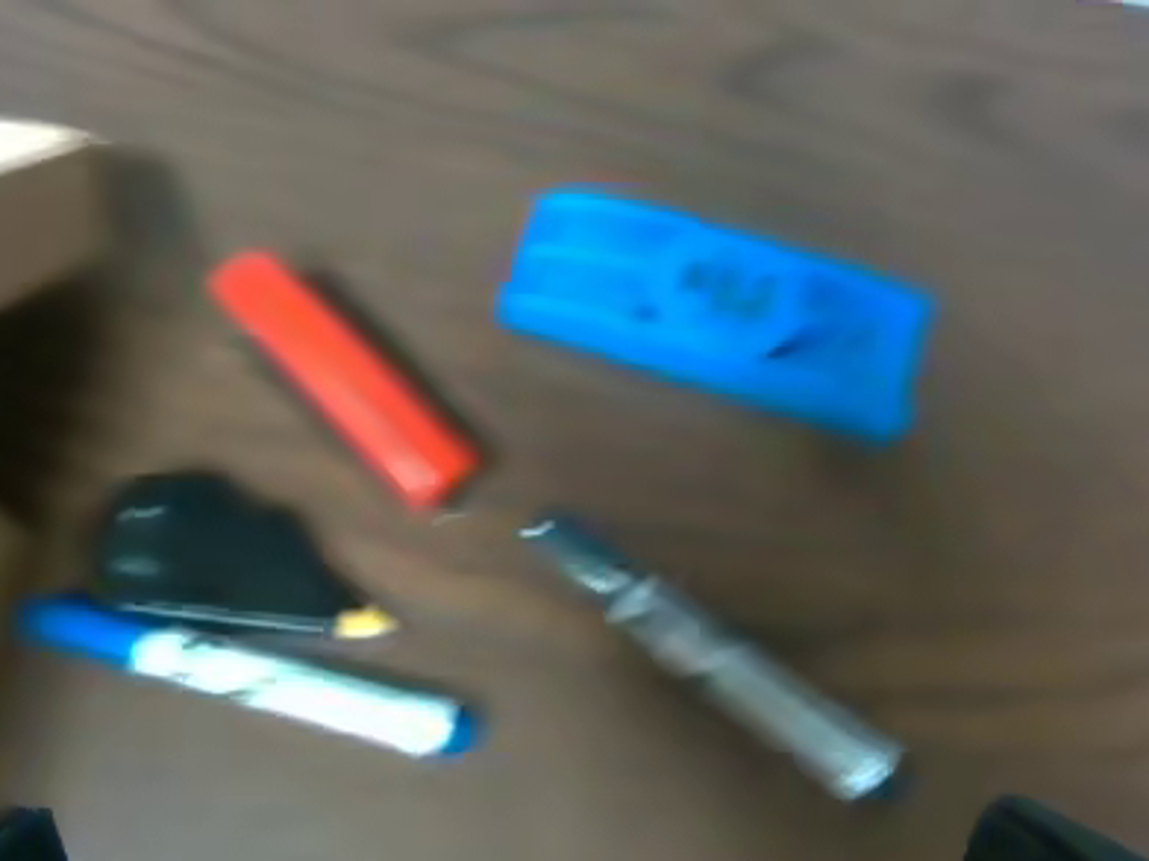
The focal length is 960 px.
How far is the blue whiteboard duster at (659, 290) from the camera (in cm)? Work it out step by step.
Physical size ≈ 14.4 cm
Edges: (520, 247), (915, 370)
Size in the image = √((915 - 520)² + (370 - 247)²) = 414 px
Depth = focal length · physical size / size in the image = 960 · 14.4 / 414 = 33.4 cm
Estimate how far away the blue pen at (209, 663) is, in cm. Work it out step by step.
Physical size ≈ 14.2 cm
Edges: (25, 610), (474, 739)
Size in the image = √((474 - 25)² + (739 - 610)²) = 467 px
Depth = focal length · physical size / size in the image = 960 · 14.2 / 467 = 29.2 cm
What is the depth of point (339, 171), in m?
0.37
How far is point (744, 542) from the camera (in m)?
0.32
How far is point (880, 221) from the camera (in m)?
0.37
